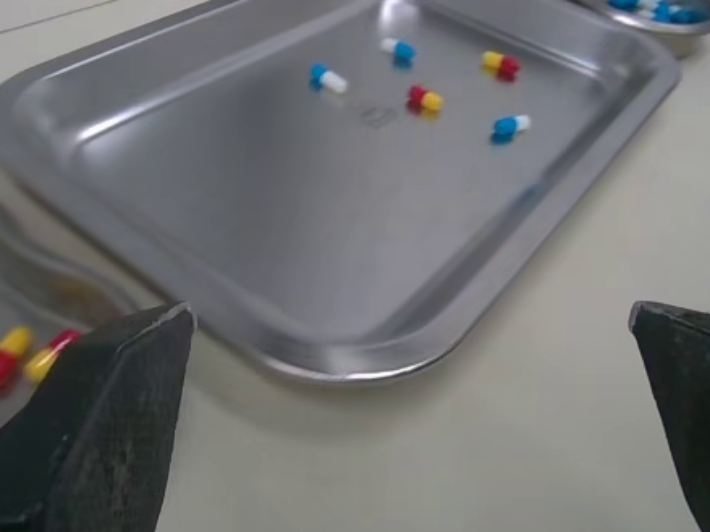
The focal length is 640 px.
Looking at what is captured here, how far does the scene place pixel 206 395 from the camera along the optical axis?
18.9cm

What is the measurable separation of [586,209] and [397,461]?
0.15m

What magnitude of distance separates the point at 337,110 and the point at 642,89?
154mm

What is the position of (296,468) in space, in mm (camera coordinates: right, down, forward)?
(-16, 55, 175)

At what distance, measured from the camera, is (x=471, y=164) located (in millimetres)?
291

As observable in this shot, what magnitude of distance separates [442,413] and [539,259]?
0.09 meters

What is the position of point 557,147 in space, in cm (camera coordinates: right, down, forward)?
(9.8, -5.7, 30.6)

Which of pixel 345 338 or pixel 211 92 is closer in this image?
pixel 345 338

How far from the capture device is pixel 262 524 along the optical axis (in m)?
0.16

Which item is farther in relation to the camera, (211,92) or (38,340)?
(211,92)

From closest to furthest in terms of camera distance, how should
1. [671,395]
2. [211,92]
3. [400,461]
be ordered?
[671,395]
[400,461]
[211,92]

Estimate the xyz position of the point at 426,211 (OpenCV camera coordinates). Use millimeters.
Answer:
(30, -23, 264)

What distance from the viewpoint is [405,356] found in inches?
7.14

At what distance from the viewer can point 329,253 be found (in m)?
0.24

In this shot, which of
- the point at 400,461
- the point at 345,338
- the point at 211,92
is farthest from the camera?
the point at 211,92

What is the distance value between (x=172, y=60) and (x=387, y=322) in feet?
0.59

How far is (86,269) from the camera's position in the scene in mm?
191

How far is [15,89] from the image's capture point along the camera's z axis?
25.5 cm

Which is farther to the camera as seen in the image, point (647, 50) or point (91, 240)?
point (647, 50)

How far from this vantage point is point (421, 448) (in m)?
0.18

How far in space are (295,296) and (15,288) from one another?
0.291 ft

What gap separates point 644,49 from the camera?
1.129ft
